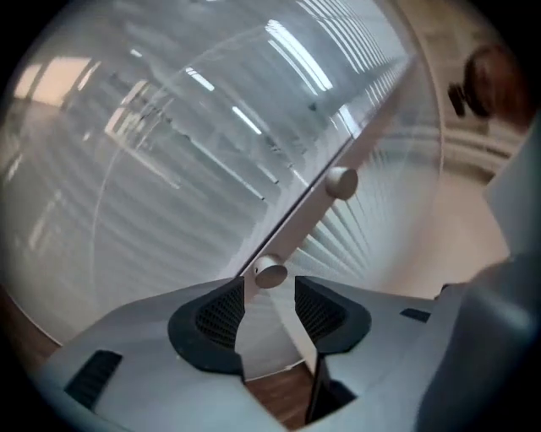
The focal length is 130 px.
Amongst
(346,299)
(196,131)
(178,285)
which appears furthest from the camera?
(178,285)

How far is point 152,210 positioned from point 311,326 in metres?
0.16

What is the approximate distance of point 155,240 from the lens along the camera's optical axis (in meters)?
0.10

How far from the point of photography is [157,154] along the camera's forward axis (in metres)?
0.08

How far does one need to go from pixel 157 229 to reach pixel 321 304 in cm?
14.7

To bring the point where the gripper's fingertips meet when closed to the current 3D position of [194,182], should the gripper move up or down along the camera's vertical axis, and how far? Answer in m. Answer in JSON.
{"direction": "up", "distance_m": 0.082}

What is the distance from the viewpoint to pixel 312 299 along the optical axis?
7.1 centimetres

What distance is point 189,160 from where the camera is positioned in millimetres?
94

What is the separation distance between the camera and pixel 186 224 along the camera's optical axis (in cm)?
10.9

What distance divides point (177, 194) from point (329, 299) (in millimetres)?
137

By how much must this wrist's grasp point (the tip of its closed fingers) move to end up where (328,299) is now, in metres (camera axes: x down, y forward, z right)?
(-0.008, -0.053, 0.022)

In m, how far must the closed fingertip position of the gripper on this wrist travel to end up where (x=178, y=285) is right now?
0.13

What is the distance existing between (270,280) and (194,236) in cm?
9.1

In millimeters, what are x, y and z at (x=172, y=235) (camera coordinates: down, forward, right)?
(21, 107, -96)

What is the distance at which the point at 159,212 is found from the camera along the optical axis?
9.6cm

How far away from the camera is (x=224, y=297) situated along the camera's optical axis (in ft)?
0.23

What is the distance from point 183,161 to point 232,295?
113 millimetres

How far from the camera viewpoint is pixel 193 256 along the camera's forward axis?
0.395 ft

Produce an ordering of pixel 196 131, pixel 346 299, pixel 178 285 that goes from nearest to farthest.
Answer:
pixel 346 299 → pixel 196 131 → pixel 178 285

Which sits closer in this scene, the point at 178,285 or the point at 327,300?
the point at 327,300

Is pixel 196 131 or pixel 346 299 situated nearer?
pixel 346 299

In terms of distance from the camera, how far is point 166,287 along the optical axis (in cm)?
12.4

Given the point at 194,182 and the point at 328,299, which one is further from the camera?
the point at 194,182

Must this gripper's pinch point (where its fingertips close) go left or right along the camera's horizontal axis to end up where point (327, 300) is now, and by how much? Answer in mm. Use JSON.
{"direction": "right", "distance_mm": 22}

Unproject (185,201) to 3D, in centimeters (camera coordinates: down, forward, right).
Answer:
(-1.2, 10.4, -7.8)

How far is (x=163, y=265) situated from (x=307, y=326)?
14.9 centimetres

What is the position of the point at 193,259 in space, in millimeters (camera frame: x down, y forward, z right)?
(48, 122, -84)
